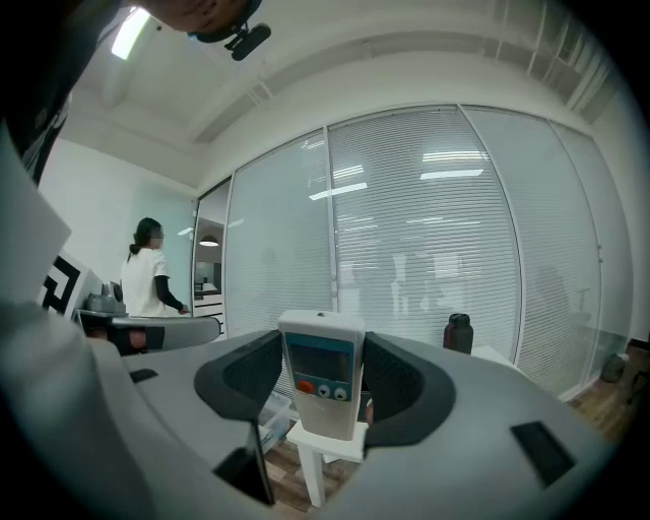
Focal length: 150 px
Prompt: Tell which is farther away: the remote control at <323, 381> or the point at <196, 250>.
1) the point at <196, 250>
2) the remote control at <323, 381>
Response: 1) the point at <196, 250>

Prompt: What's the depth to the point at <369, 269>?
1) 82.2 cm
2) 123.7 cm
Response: 1) 82.2 cm

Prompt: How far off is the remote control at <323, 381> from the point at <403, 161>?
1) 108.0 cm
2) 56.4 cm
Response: 1) 108.0 cm

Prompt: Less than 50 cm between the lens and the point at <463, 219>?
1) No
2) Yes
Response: 1) No

